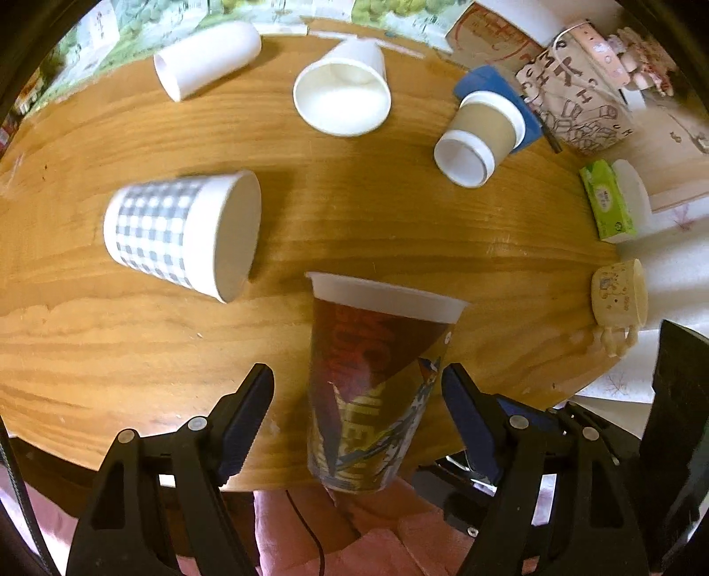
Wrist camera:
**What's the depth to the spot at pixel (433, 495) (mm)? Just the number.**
88

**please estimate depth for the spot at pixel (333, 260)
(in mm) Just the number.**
184

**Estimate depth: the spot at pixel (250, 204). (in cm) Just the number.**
13.7

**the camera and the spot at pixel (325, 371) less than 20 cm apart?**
yes

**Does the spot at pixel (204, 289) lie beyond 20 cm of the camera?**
no

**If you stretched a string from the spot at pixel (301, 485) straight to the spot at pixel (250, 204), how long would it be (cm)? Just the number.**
19.0

